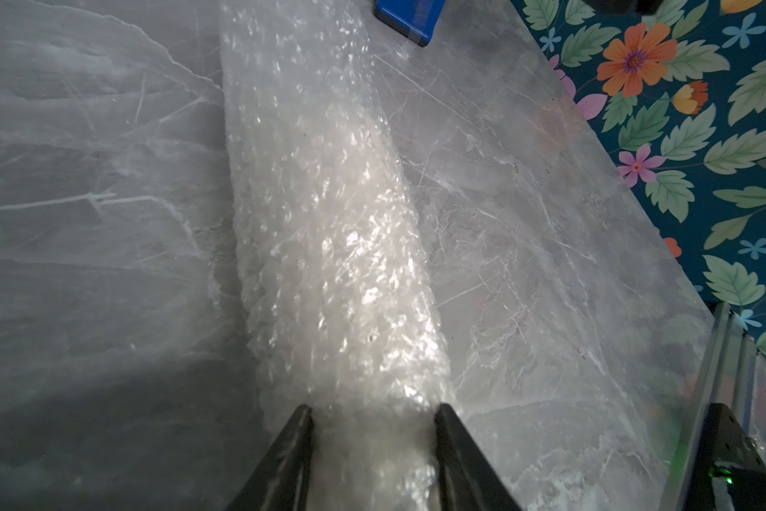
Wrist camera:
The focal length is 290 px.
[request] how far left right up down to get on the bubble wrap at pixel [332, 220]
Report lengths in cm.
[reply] 1.7 cm left, then 5.2 cm up
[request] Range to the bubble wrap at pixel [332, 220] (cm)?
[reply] Around 10.3 cm
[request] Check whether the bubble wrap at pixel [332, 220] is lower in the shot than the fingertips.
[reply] No
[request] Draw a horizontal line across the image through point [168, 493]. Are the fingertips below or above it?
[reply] Above
